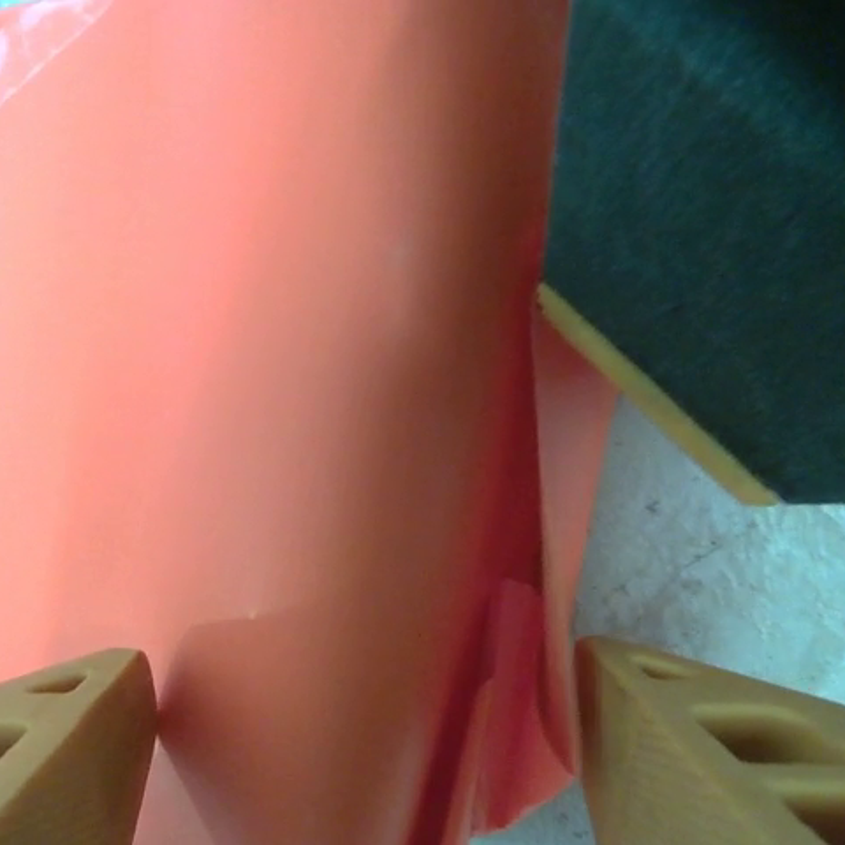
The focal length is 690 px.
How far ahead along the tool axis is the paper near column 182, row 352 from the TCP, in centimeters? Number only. 4.0
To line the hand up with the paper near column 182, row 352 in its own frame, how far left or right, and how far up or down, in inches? 1.2 left; 1.2 up
